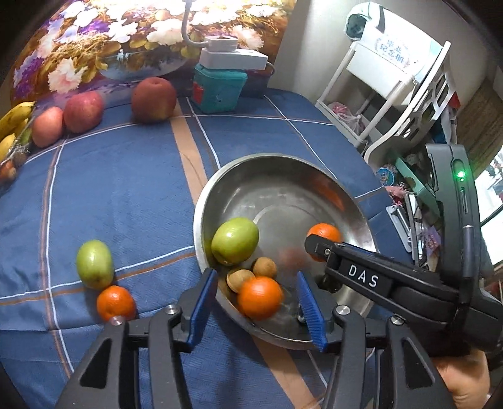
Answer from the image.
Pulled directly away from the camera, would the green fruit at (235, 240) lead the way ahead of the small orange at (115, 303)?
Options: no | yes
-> yes
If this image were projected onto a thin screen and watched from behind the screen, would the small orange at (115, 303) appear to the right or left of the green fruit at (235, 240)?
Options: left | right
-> right
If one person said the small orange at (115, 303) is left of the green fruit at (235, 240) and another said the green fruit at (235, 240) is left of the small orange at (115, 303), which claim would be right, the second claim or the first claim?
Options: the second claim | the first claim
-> the first claim
